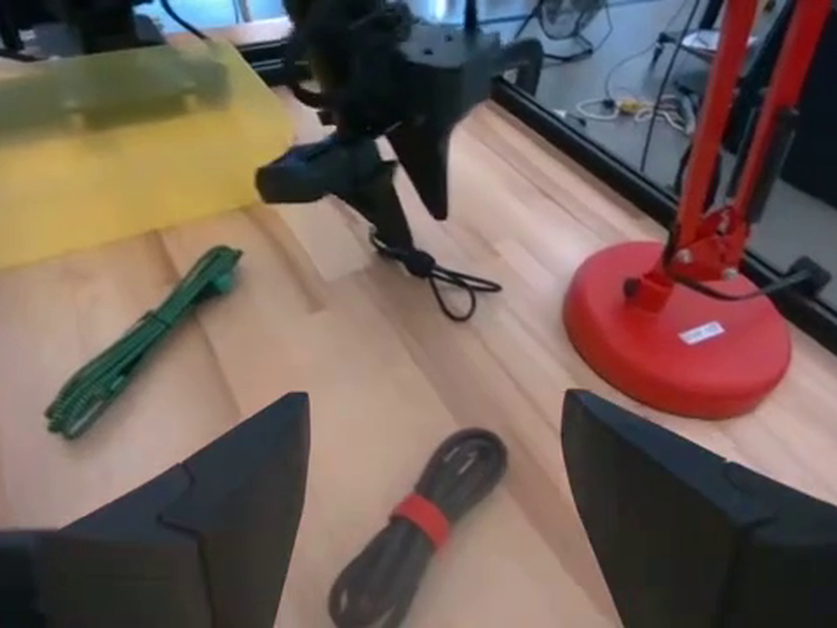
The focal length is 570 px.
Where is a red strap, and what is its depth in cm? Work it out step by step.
Location: (417, 508)
Edges: (403, 501), (447, 536)
Span in pixels = √((447 − 403)² + (536 − 501)²) = 56 px
Physical span ≈ 2.6 cm
Depth = focal length × physical span / span in pixels = 570 × 2.6 / 56 = 26.5 cm
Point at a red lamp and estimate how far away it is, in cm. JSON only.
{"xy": [677, 330], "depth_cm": 36.7}
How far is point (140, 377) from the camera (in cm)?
34.5
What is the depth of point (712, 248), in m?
0.341
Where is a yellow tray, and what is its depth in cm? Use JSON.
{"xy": [84, 150], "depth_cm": 50.3}
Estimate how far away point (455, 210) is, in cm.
48.8
